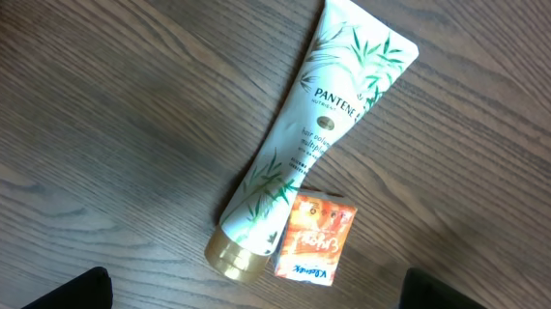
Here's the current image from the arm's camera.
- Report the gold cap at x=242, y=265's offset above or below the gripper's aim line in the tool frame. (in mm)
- Go 87 mm down.
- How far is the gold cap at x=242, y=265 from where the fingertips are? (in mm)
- That's about 136 mm.
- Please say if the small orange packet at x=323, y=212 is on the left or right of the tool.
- Pretty sure it's right.
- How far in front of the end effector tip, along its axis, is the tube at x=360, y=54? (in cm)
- Still 15.6 cm.
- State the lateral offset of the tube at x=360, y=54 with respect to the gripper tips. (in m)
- Roughly 0.075 m to the right.
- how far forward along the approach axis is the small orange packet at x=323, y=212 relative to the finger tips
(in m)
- Approximately 0.139 m.
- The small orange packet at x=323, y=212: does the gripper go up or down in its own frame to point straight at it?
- Move the gripper down.
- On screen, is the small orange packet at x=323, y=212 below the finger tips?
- No.
